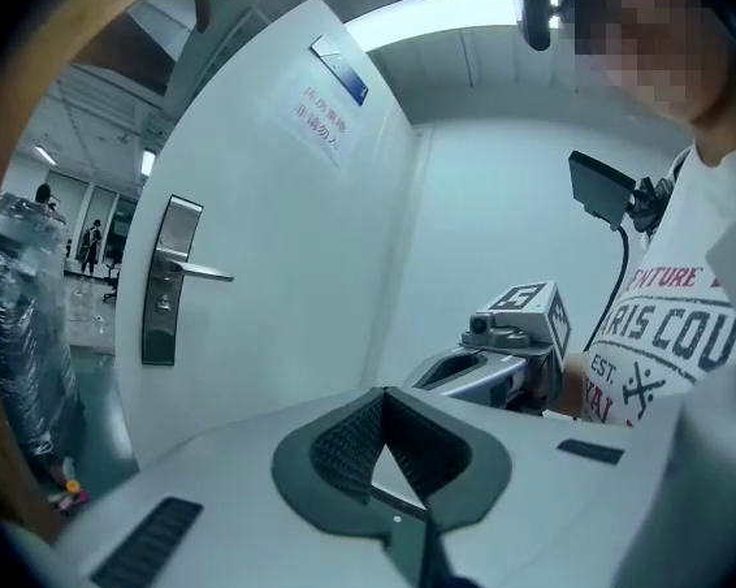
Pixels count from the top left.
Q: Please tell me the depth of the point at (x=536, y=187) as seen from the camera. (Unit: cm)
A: Roughly 64.8cm.
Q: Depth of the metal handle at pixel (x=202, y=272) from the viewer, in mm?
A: Roughly 325mm from the viewpoint.
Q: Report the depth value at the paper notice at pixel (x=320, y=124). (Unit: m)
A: Estimated at 0.484m.
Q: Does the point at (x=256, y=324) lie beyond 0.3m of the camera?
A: yep
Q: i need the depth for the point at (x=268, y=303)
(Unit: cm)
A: That's 49.9cm.
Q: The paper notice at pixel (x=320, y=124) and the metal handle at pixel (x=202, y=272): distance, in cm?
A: ~52.8cm
